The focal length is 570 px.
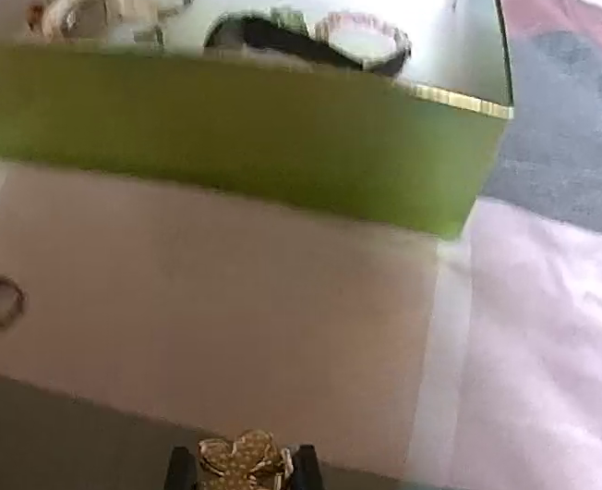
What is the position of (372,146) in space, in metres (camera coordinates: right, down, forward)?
(0.026, -0.036, 0.203)

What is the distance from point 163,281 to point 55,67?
94 mm

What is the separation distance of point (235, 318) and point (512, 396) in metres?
0.107

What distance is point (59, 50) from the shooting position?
18.8cm

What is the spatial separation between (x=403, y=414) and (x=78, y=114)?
0.170 metres

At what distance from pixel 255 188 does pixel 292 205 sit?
0.017 meters

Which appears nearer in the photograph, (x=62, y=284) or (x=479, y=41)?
(x=62, y=284)

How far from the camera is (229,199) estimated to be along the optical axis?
0.238 metres

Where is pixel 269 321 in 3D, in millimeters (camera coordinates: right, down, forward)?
(-12, 28, 206)

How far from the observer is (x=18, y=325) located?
0.645ft

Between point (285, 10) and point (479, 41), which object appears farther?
point (285, 10)

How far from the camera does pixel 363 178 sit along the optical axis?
217 mm

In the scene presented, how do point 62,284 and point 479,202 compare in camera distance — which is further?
point 479,202

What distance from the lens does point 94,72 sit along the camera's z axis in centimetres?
19.5

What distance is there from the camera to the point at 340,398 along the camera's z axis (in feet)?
0.626

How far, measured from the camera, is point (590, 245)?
241mm

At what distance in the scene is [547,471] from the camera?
0.587 feet

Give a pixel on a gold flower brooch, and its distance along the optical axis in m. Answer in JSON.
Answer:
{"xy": [242, 467], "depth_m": 0.108}
